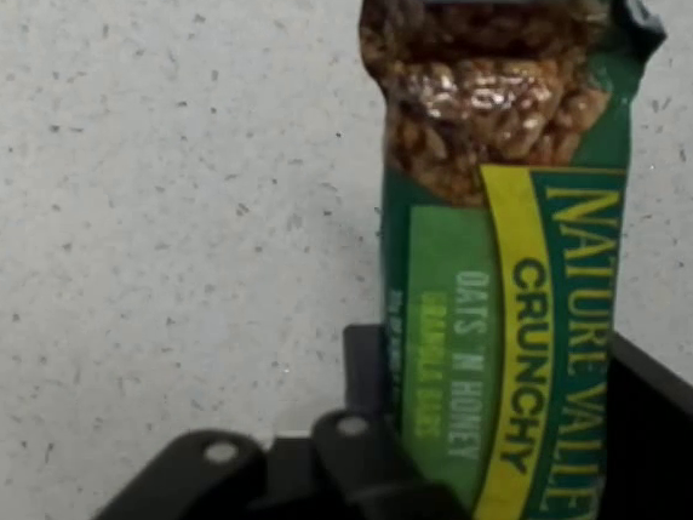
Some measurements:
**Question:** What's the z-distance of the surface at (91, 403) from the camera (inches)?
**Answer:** 10.0in

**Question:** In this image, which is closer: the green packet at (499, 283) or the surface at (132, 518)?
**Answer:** the surface at (132, 518)

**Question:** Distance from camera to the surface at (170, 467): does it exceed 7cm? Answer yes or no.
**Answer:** yes

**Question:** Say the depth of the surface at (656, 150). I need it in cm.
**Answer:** 24.8cm

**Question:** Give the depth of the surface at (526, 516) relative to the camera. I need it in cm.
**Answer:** 14.1cm

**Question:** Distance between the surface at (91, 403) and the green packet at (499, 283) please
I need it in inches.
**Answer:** 6.2in

